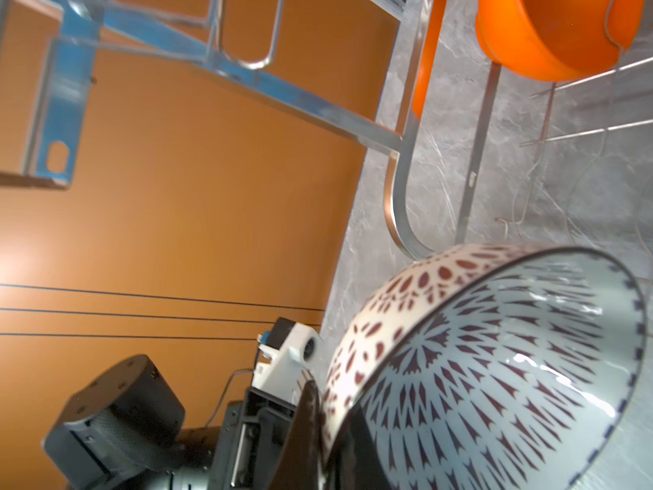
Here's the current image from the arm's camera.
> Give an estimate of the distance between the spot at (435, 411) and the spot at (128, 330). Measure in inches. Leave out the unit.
21.3
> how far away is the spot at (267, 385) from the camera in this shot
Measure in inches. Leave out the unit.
8.9
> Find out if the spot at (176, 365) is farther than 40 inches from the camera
nope
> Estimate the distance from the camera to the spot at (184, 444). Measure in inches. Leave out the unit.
8.9
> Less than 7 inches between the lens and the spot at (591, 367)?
yep
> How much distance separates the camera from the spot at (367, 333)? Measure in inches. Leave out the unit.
2.7
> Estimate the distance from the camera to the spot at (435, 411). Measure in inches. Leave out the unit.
4.9
